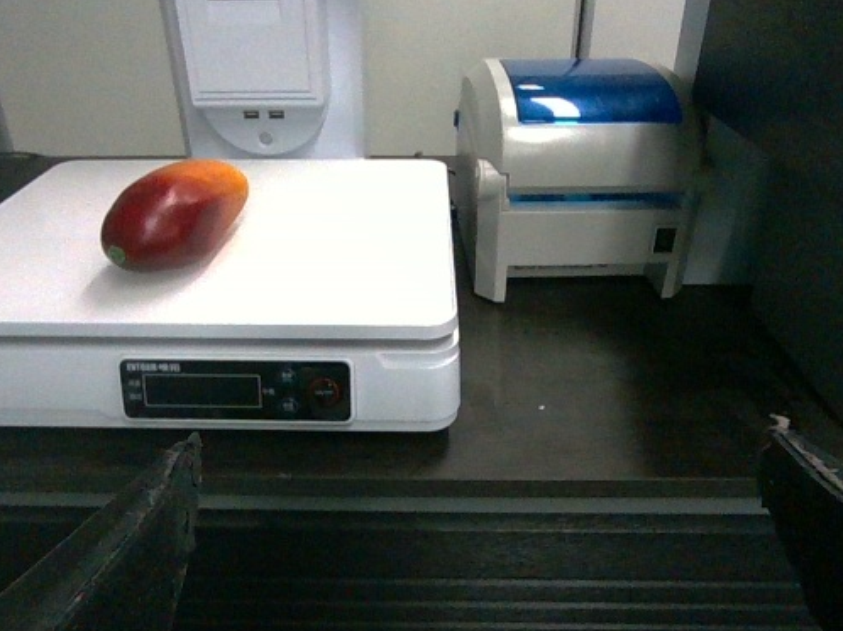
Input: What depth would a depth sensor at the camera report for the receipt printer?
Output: around 50.1 cm
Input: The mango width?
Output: around 6.3 cm
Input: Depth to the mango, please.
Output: around 39.5 cm
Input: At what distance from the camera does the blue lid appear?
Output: around 50.7 cm
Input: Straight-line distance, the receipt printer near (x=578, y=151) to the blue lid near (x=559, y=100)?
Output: around 4.1 cm
